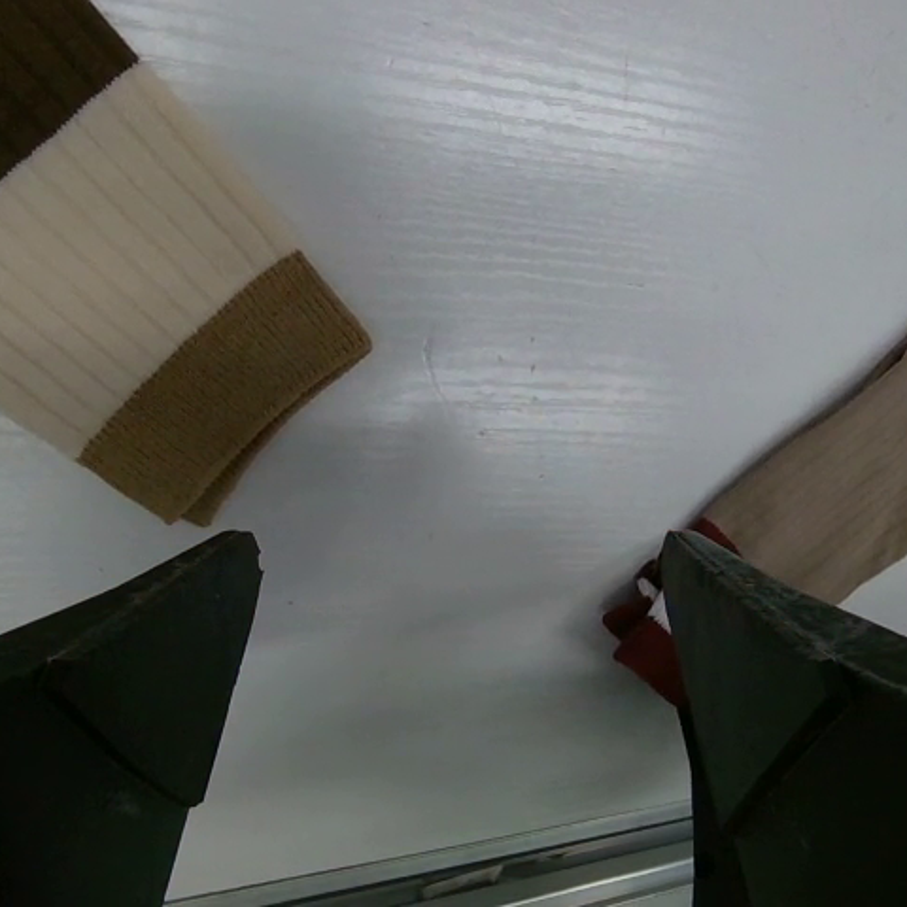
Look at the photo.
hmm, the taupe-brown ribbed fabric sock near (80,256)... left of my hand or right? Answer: left
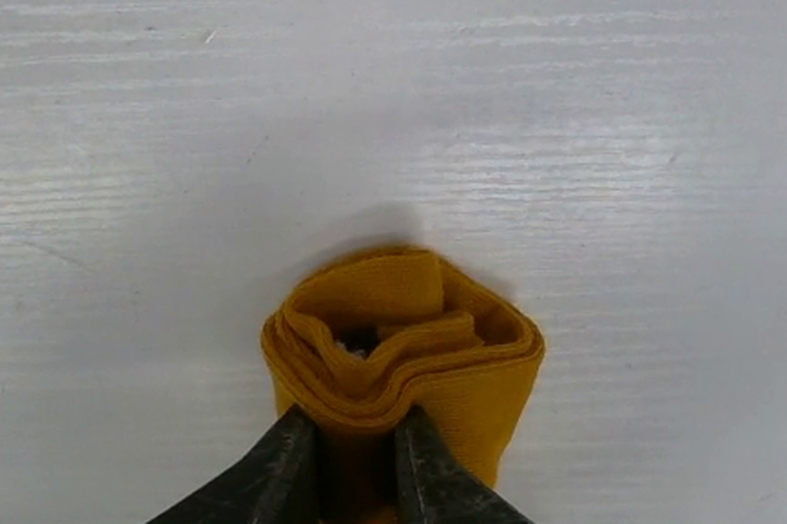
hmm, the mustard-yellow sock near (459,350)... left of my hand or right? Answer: right
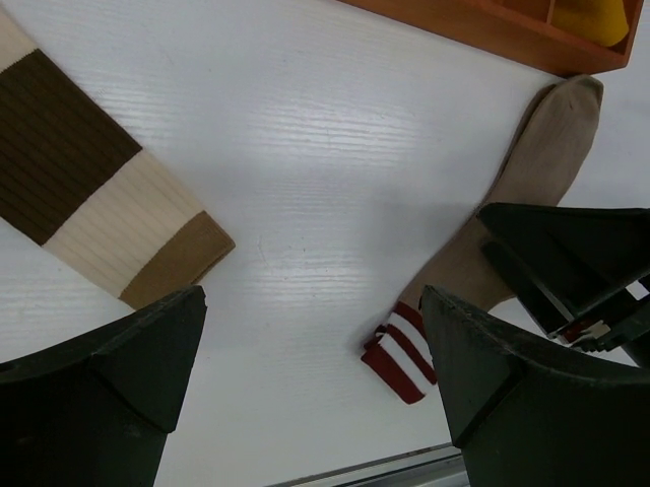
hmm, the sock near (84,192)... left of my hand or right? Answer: left
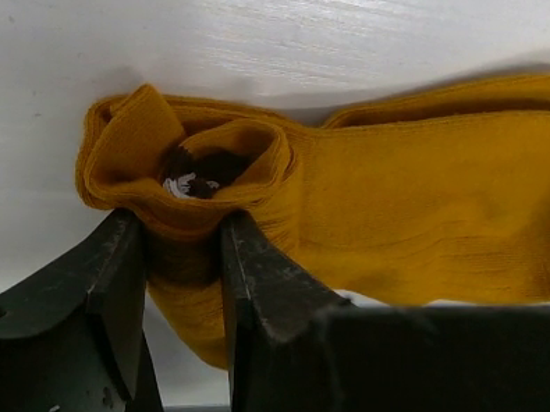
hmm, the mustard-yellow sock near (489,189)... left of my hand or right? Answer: right
